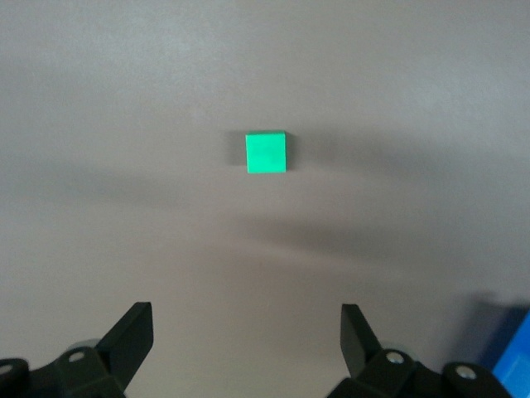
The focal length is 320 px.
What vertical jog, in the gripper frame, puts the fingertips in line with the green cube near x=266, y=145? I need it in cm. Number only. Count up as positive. +10.1
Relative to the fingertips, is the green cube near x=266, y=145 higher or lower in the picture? higher
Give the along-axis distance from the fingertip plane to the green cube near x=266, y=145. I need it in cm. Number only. 12.7
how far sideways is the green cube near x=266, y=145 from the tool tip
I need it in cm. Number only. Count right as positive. +0.9
